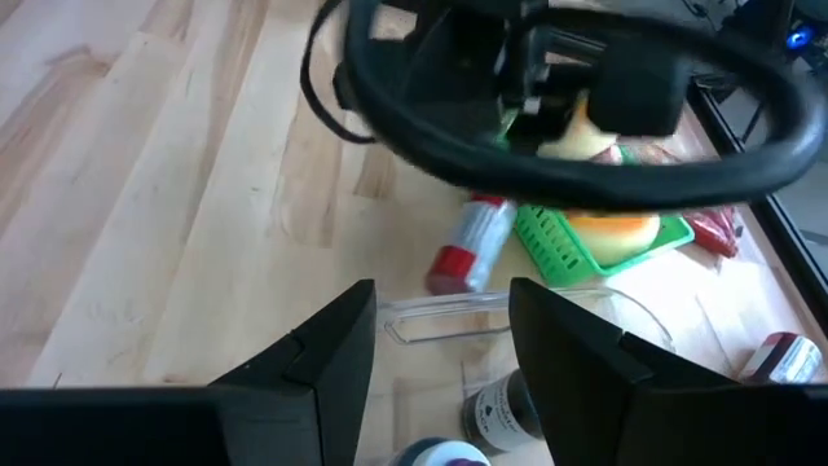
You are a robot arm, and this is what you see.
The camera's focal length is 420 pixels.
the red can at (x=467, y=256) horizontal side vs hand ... Right.
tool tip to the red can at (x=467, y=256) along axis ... 0.125 meters.
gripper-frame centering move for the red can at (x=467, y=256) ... Right by 0.021 meters and down by 0.044 meters.
